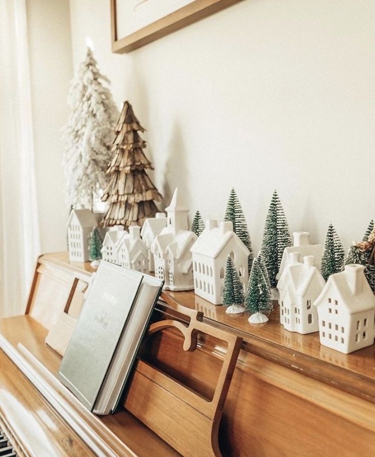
<question>What is the real-world size of the white ceramic house seen at (174,249) at its longest in metres? Answer in a sentence.</question>
<answer>Physically, the white ceramic house seen at (174,249) is about 0.18 m in length.</answer>
<question>Ignore everything else; how wide is the tall green bottle brush tree seen at (274,238) in metres? Answer in a sentence.</question>
<answer>The real-world width of the tall green bottle brush tree seen at (274,238) is close to 0.05 m.</answer>
<question>Determine the length of the wooden shingle tree seen at (129,175). (Unit: metres) Answer in a sentence.</question>
<answer>A ruler laid along the wooden shingle tree seen at (129,175) would read about 0.25 m.</answer>
<question>Give the true size of the tall green bottle brush tree seen at (274,238) along its longest axis. (Unit: metres) Answer in a sentence.</question>
<answer>The span of the tall green bottle brush tree seen at (274,238) along its longest direction is 0.16 m.</answer>
<question>Give me the width of the white ceramic house seen at (174,249), please. (Unit: metres) Answer in a sentence.</question>
<answer>Side to side, the width of the white ceramic house seen at (174,249) is about 0.07 m.</answer>
<question>Not the pixel distance, the real one: how far is the wooden shingle tree seen at (129,175) from the flocked white christmas tree seen at (87,134) in metres? Answer in a sentence.</question>
<answer>The real-world distance between the wooden shingle tree seen at (129,175) and the flocked white christmas tree seen at (87,134) is approximately 0.15 m.</answer>
